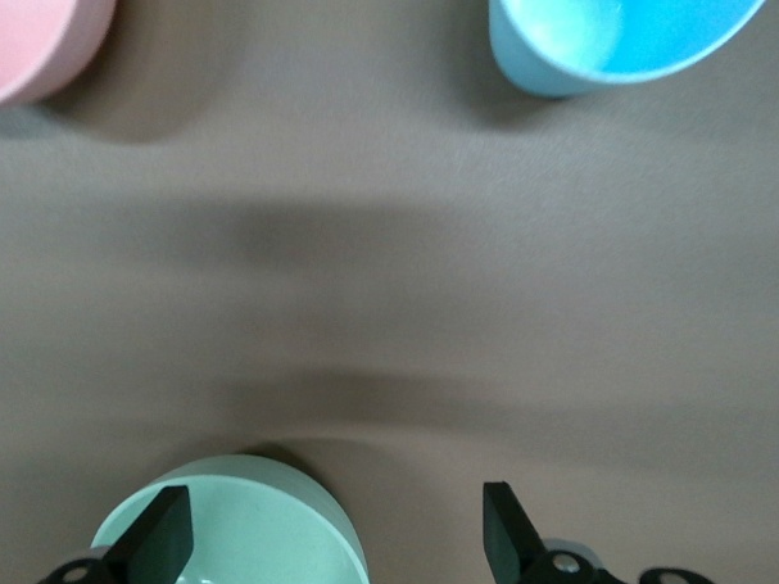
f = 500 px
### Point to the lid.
No lid in view, so I can't say.

